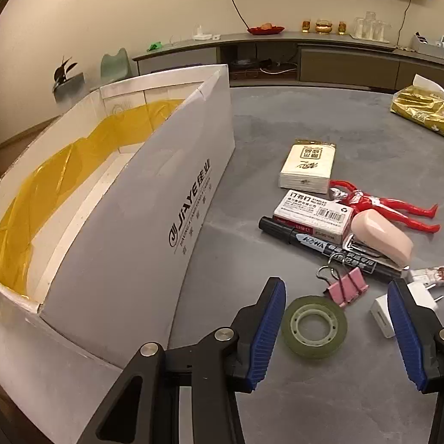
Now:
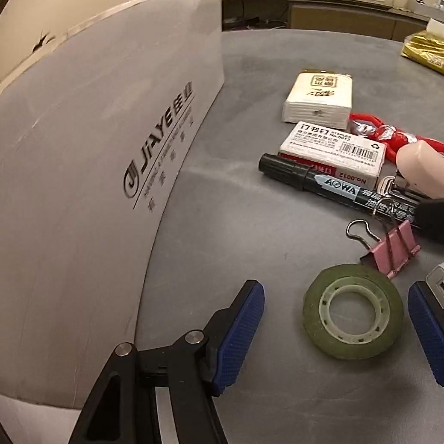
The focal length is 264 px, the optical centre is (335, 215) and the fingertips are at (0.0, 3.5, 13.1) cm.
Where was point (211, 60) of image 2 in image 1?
[223, 135]
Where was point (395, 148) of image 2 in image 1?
[362, 210]
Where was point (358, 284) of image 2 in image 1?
[319, 309]
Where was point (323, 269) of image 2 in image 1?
[296, 298]
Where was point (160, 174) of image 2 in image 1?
[190, 229]
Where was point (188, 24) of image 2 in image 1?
[204, 114]
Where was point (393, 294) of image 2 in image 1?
[341, 317]
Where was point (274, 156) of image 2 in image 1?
[269, 218]
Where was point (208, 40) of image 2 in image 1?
[220, 121]
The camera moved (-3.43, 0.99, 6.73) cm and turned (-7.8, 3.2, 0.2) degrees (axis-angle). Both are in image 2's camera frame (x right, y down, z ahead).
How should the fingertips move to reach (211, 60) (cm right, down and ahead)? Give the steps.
In image 1: (223, 135)
Lens distortion: too large to triangulate
Depth by eye ~ 18.8 cm
Right of the camera ~ -11.2 cm
Down from the camera ~ -14.1 cm
Offset = (right, down, depth) - fingertips = (-11.2, -14.1, 18.8) - (0.0, 3.5, 13.1) = (-11.2, -17.6, 5.7) cm
Would the fingertips close on that exact spot? no
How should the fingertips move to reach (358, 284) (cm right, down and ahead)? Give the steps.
In image 1: (319, 309)
Lens distortion: small
Without the rotation = (319, 309) rotated by (7.8, -3.2, -0.2) degrees = (305, 271)
Shift in x = 305 - 358 = -53 px
Pixels from centre = 305 - 335 = -30 px
Depth = (focal length * move right - pixels from centre * move ahead) / shift = (264 * (-3.43) - (-30) * 6.73) / (-53) = (-905.52 - (-201.9)) / (-53) = -703.62 / (-53) = 13.3 cm
Right of the camera = (x - centre x) * depth / focal length = (358 - 335) * 13.3 / 264 = 1.2 cm
Down from the camera = (y - centre y) * depth / focal length = (284 - 215) * 13.3 / 264 = 3.5 cm
Offset = (right, down, depth) - fingertips = (1.2, 3.5, 13.3) - (0.0, 3.5, 13.1) = (1.2, 0.0, 0.2) cm
Would the fingertips close on that exact spot? yes
